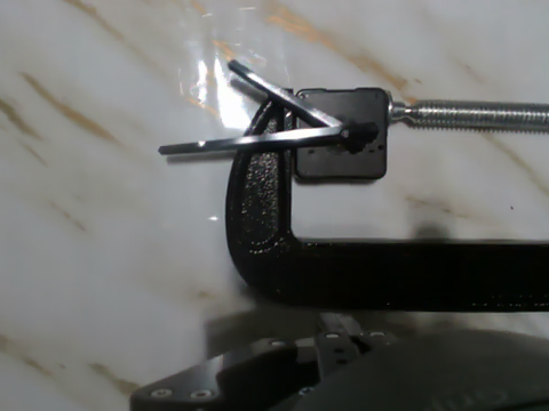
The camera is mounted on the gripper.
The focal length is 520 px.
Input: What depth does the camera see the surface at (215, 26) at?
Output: ~327 millimetres
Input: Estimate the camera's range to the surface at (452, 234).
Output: ~348 millimetres
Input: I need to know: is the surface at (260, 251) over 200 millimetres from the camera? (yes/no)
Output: yes
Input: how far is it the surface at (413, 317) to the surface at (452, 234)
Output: ~61 millimetres
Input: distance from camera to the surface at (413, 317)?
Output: ~349 millimetres
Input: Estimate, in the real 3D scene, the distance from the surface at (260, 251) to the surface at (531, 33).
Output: ~222 millimetres
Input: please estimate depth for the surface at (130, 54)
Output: ~325 millimetres
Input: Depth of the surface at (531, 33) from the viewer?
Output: ~340 millimetres
